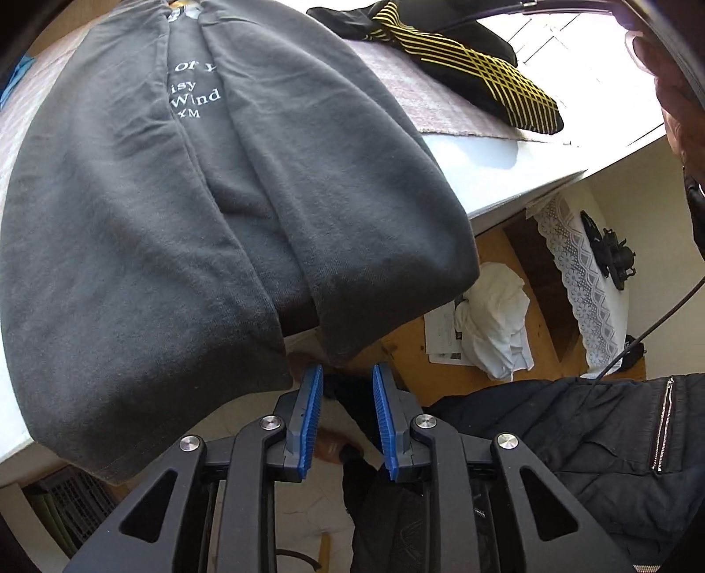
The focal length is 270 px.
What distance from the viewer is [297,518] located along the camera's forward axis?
80.9cm

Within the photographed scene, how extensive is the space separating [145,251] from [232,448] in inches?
2.99

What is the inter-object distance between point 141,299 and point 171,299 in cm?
1.3

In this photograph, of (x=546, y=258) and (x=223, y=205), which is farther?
(x=546, y=258)

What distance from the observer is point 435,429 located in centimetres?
7.5

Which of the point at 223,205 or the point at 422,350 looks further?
the point at 422,350

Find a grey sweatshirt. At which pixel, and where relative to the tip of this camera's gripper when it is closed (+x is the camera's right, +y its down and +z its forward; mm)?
(176, 221), offset (-66, -64, -44)

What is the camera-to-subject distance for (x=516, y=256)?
911mm

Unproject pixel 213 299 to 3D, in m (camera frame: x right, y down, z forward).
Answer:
(-0.048, 0.001, 0.088)

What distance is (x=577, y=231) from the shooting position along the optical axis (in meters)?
0.658

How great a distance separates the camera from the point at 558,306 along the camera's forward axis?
840 mm

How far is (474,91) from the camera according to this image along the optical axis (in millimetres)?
210

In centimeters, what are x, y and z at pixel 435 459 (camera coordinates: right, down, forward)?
(2.4, 4.5, 6.3)

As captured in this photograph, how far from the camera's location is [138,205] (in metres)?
0.081

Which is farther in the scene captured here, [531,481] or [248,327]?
[248,327]

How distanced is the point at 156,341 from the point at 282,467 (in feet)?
0.199

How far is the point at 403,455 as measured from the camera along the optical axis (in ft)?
0.228

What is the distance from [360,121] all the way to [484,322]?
0.643 metres
